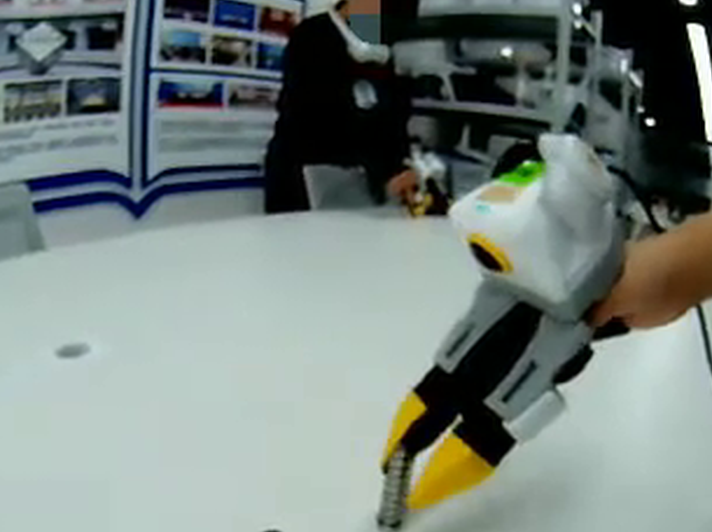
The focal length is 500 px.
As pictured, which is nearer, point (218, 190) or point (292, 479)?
point (292, 479)

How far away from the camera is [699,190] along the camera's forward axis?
416.8 cm

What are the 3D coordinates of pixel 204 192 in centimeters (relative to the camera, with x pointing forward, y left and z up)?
(253.3, 79.1, 41.3)

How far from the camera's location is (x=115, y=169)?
2.129 meters

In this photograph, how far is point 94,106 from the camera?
77.45 inches

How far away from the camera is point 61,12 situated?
1714 mm

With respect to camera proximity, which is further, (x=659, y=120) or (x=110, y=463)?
(x=659, y=120)

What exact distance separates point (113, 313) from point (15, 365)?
0.554 feet

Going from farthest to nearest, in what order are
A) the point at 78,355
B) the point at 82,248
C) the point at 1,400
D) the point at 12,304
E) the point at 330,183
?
the point at 330,183 → the point at 82,248 → the point at 12,304 → the point at 78,355 → the point at 1,400

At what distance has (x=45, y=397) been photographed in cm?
37.1

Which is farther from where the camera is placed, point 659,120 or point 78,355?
point 659,120

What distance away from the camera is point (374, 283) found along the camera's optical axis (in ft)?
2.564

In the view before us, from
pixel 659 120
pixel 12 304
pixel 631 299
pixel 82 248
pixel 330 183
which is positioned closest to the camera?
pixel 631 299

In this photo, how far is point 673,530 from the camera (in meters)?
0.268

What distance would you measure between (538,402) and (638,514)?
0.562 ft

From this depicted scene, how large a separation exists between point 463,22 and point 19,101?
229.9cm

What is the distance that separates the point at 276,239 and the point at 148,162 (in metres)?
1.518

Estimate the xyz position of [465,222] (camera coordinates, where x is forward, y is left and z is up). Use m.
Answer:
(0.243, -0.054, 0.023)

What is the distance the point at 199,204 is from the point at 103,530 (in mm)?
2443

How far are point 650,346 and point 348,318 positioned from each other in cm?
45.2

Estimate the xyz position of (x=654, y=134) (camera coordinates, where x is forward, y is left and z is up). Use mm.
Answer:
(4370, -3065, 1536)

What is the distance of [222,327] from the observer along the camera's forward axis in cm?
55.8

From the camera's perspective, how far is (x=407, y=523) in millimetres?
275
